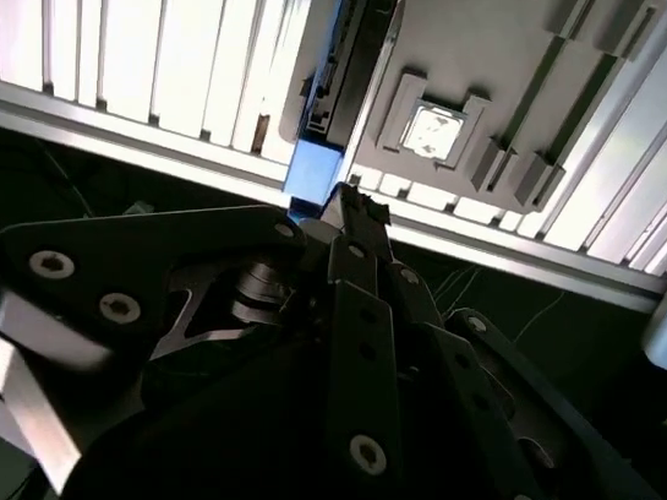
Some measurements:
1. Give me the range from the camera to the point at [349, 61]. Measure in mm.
187
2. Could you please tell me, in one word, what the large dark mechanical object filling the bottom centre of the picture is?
Gripper
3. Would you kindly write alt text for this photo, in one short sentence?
A dark robotic gripper reaches towards a blue part beside a grey fixture on a slotted metal surface.
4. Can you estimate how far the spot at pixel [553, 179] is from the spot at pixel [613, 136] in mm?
60
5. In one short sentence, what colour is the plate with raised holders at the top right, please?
The plate is grey.
